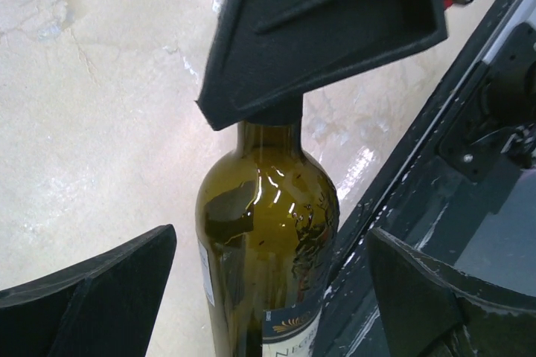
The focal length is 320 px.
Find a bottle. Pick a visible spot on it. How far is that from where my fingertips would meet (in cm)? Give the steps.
Where the fingertips would meet: pixel (270, 233), depth ≈ 14.8 cm
Bottle: pixel (267, 204), depth ≈ 13.9 cm
Ahead = object depth − fingertip depth = 13.9 − 14.8 = -0.9 cm
Right of the fingertips ≈ -0.1 cm
Down from the fingertips ≈ -1.4 cm
Total distance = √(ahead² + right² + down²) = √((-0.9)² + (-0.1)² + (-1.4)²) = 1.7 cm
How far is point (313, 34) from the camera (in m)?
0.103
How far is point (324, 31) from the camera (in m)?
0.103
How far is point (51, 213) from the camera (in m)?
0.311
